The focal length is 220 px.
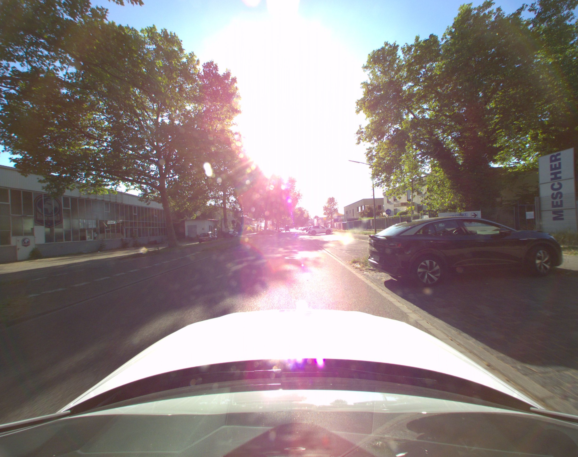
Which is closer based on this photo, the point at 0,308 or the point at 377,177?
the point at 0,308

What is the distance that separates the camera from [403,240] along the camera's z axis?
206 inches

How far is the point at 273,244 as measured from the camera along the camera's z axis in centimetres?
2153

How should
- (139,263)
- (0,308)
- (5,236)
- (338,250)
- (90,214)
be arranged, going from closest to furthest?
(0,308) < (139,263) < (338,250) < (5,236) < (90,214)

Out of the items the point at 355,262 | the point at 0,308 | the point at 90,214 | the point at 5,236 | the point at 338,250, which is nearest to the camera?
the point at 0,308

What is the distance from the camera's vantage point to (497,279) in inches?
207

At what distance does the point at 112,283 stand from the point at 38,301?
193 cm

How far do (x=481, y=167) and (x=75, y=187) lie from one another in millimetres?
34943

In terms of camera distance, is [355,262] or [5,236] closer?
[355,262]

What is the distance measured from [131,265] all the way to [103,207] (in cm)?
2485

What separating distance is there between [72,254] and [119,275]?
75.8 feet

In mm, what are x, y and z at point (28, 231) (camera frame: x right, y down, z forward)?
(-24803, 369, 20260)

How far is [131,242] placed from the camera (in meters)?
32.8

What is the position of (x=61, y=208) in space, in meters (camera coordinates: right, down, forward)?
(-24.71, -2.02, 23.11)

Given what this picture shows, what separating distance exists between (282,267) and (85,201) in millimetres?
30085

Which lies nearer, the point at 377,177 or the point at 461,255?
the point at 461,255

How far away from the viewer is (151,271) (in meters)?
9.08

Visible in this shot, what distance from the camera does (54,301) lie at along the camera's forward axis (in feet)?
17.4

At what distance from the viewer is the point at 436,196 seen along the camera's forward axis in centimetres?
2229

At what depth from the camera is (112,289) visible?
6.45 metres

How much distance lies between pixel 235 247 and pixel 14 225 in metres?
19.6

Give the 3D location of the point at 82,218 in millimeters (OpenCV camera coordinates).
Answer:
(-24507, -983, 25147)

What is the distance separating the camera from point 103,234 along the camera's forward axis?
2789 cm
